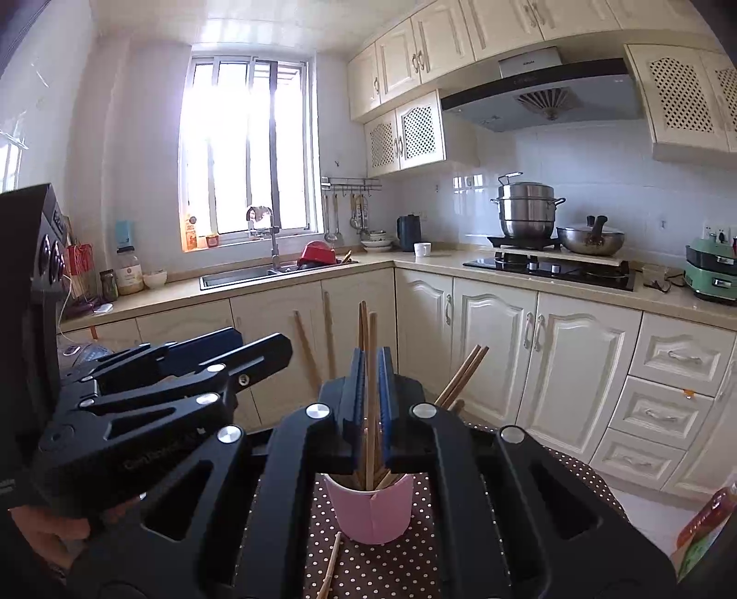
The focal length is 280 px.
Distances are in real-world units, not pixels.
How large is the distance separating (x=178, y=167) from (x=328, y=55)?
4.501ft

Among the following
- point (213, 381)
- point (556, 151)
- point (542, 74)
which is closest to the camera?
point (213, 381)

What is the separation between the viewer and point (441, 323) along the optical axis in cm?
131.7

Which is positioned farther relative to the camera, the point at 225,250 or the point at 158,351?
the point at 225,250

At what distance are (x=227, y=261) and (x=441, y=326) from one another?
1256 millimetres

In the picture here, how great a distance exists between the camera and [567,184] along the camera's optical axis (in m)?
1.12

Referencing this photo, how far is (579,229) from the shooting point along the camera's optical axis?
0.84m

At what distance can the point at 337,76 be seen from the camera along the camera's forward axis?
5.595ft

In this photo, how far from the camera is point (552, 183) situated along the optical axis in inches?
46.91

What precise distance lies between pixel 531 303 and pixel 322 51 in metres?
2.12

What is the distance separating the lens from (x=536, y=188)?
1.01m

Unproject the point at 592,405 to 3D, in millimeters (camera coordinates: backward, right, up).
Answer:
(-711, 785, -433)

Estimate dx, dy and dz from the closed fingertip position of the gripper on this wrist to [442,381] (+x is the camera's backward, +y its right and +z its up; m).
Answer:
(-1.249, 0.366, -0.471)

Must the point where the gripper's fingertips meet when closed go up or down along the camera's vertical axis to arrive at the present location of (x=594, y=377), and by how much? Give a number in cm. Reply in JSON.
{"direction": "down", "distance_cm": 28.5}

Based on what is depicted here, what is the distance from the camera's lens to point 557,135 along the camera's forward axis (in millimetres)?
1085

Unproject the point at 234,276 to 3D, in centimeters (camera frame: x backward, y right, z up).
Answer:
(-132.8, -69.8, 3.5)

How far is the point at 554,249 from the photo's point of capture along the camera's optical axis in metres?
1.01

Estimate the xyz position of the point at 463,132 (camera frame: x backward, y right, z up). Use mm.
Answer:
(-1440, 542, 892)

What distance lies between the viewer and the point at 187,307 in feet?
3.12

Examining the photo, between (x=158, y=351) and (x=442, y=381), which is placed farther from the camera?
(x=442, y=381)

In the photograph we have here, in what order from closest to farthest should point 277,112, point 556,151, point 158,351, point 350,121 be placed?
point 158,351 → point 556,151 → point 277,112 → point 350,121

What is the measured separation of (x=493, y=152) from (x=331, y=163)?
107.1 centimetres

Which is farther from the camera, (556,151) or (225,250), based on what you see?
(225,250)

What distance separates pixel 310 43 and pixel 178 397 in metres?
2.21

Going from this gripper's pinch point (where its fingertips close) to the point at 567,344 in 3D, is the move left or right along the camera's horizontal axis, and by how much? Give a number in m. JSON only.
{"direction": "right", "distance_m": 0.679}

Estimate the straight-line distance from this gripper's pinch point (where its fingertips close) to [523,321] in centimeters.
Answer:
100.1

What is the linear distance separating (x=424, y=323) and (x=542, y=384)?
0.67 metres
